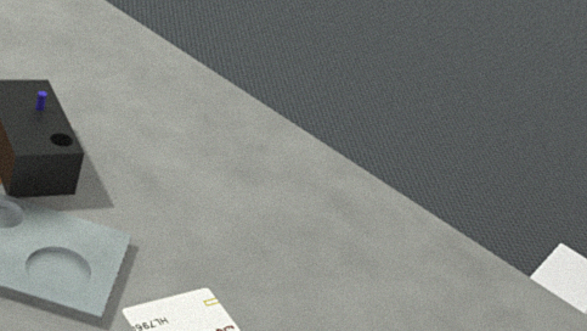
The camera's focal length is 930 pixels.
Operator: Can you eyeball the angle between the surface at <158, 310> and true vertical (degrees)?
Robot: around 90°
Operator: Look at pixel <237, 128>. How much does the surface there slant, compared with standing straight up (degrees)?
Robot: around 90°
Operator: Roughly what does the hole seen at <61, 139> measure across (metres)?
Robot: around 0.021 m
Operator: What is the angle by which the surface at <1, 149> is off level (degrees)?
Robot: around 90°
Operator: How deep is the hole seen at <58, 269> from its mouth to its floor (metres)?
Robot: around 0.005 m
